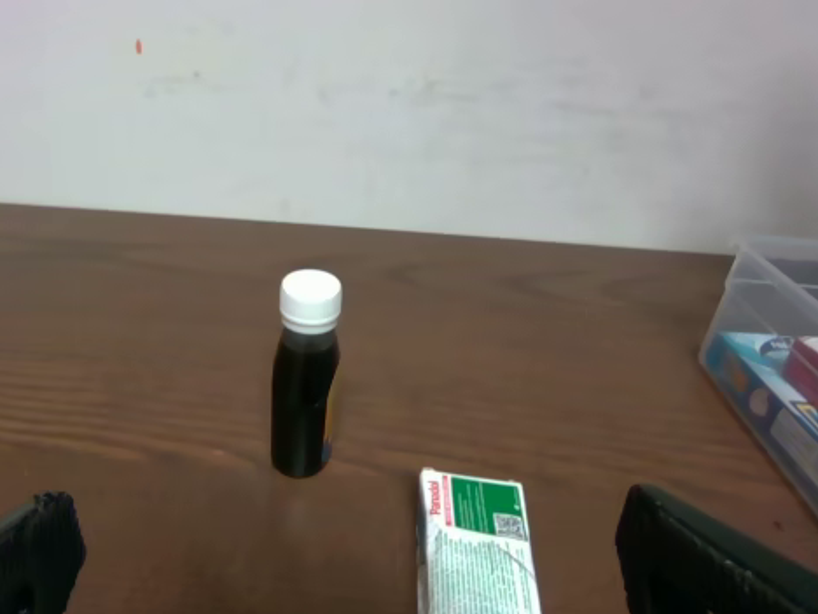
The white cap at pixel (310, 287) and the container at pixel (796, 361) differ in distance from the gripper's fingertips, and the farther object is the container.
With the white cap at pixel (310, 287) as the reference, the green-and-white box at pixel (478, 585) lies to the right in the picture.
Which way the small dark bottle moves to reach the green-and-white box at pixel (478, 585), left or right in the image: right.
